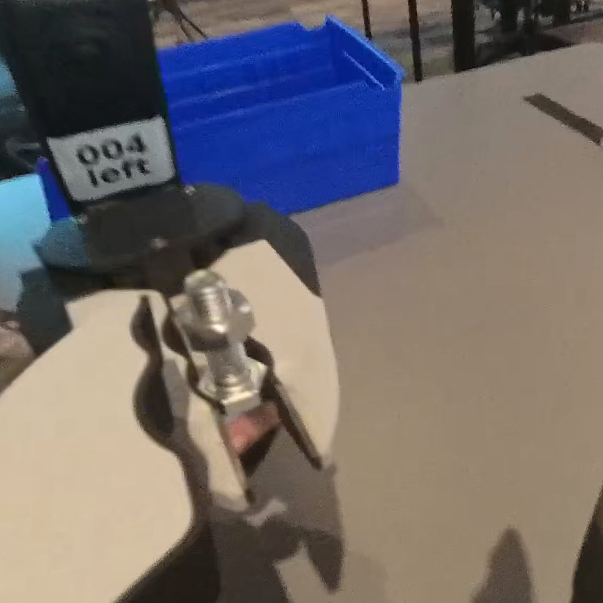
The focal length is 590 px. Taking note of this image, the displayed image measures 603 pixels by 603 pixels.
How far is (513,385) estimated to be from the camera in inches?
13.10

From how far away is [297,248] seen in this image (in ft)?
0.683

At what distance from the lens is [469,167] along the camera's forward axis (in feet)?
1.790

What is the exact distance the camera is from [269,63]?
64.9cm
